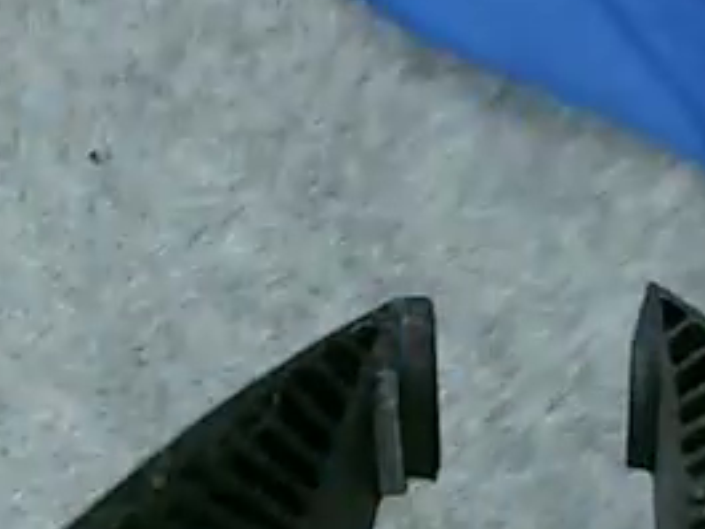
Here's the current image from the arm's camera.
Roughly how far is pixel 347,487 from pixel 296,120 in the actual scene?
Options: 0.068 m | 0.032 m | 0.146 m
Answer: 0.146 m
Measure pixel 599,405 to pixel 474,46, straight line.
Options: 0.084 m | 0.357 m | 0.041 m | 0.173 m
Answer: 0.084 m
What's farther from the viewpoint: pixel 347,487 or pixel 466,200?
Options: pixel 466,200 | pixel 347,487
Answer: pixel 466,200
